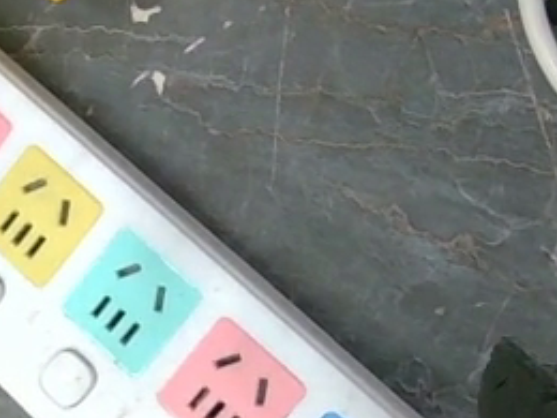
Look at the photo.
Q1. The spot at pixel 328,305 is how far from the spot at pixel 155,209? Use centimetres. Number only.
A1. 6

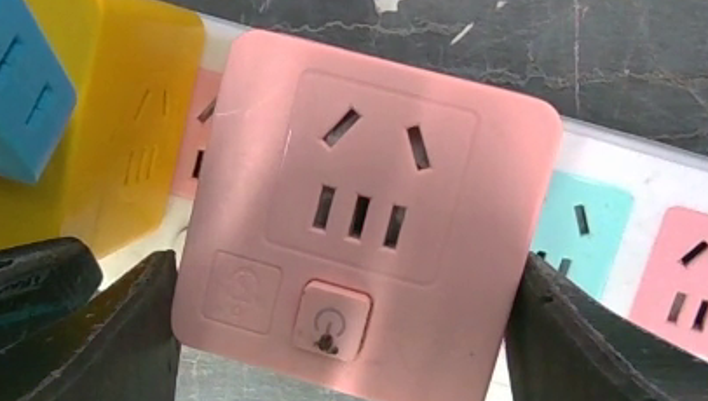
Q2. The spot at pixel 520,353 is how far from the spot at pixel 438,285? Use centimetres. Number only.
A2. 2

